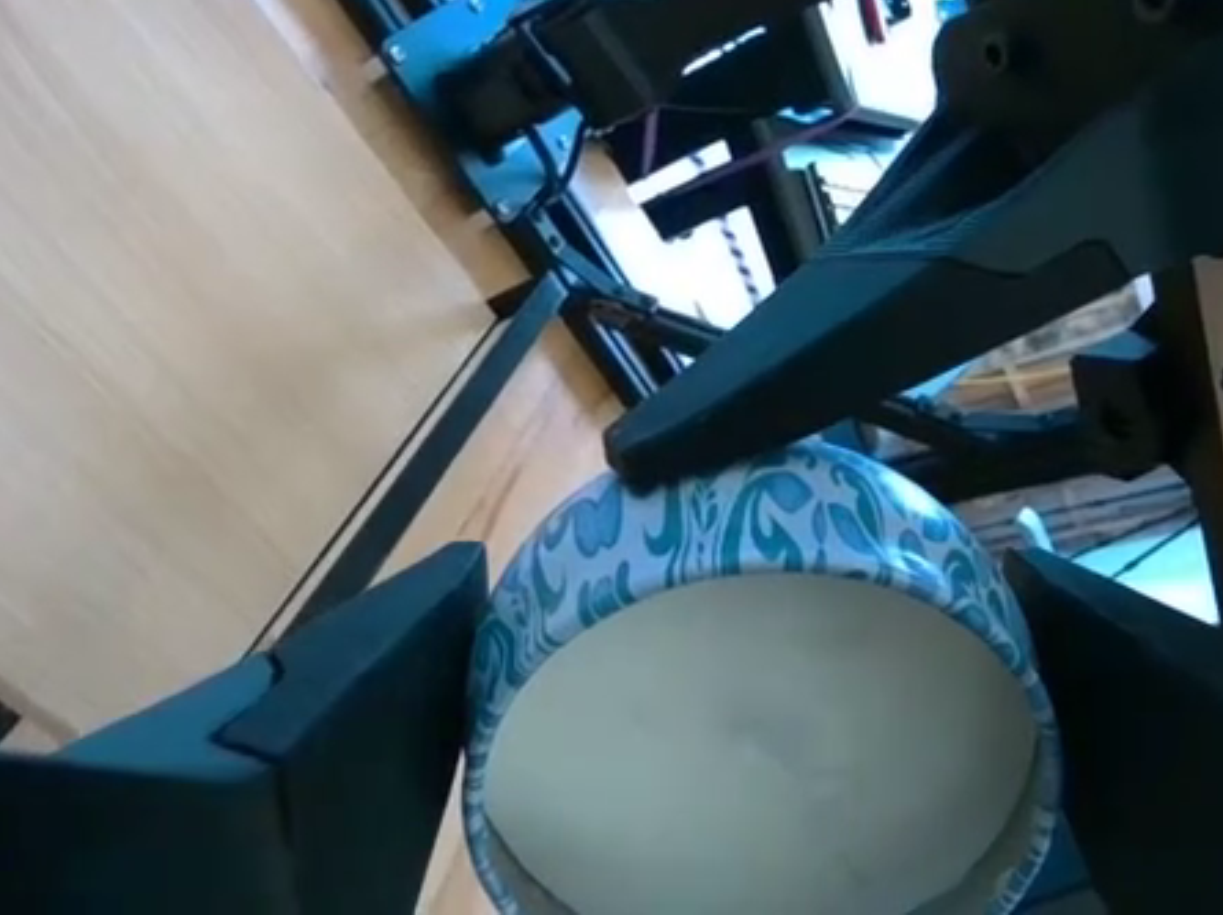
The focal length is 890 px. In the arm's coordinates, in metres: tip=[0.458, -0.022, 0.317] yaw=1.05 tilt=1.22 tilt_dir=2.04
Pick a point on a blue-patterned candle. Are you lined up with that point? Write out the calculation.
Blue-patterned candle: at (765, 669)
Spot straight below the gripper: (741, 583)
Offset right in the image ≈ -0.010 m, ignoring height (the point only appears right of the landing spot because of the viewpoint)
Offset up in the image ≈ -0.014 m
Image right, in the arm's axes = (cos(yaw), sin(yaw)) = (cos(1.05), sin(1.05)) = (0.498, 0.867)
Image up, in the arm's axes = (-sin(yaw), cos(yaw)) = (-0.867, 0.498)
Move = offset right × image right + offset up × image up = -0.010 × (0.498, 0.867) + (-0.014) × (-0.867, 0.498) = (0.007, -0.016) m
New position = tip + move = (0.458, -0.022) + (0.007, -0.016) = (0.465, -0.038) m
Length of the move = √(0.007² + (-0.016)²) = 0.017 m
Lined up (within 0.02 m)? 0.017 < 0.02, so yes
